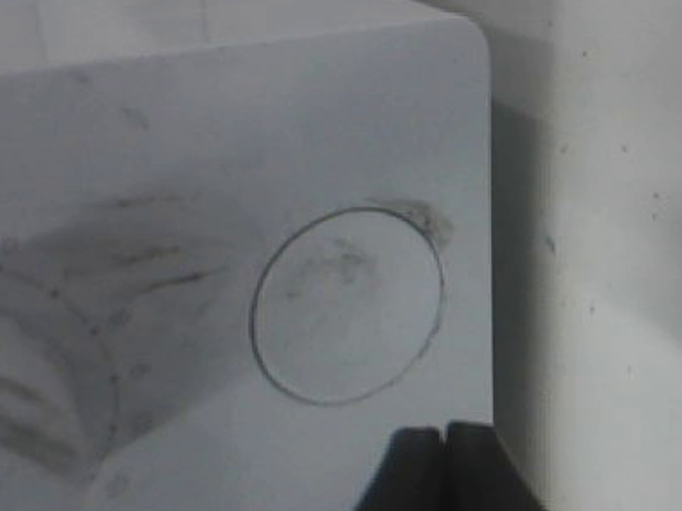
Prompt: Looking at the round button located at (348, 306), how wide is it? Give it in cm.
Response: 3.6

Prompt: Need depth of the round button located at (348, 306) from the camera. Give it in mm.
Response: 153

